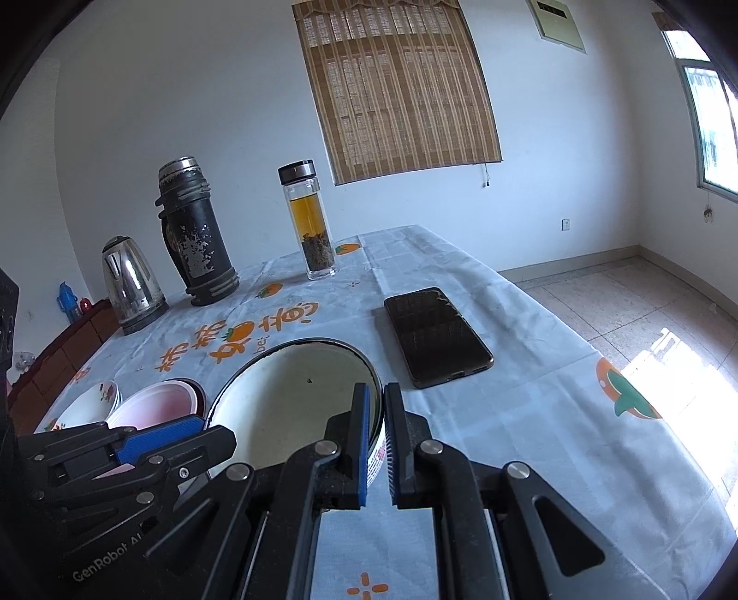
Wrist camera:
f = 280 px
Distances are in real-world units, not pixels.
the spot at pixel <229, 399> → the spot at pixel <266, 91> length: 76.3 in
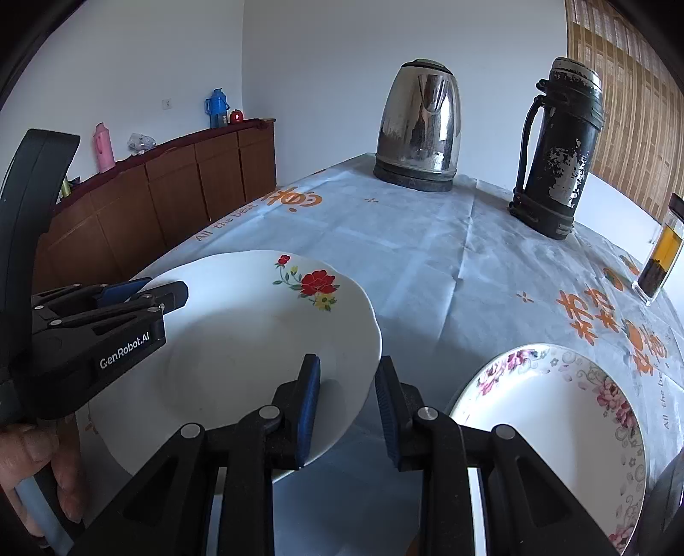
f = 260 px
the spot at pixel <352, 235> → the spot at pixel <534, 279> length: 8.6 in
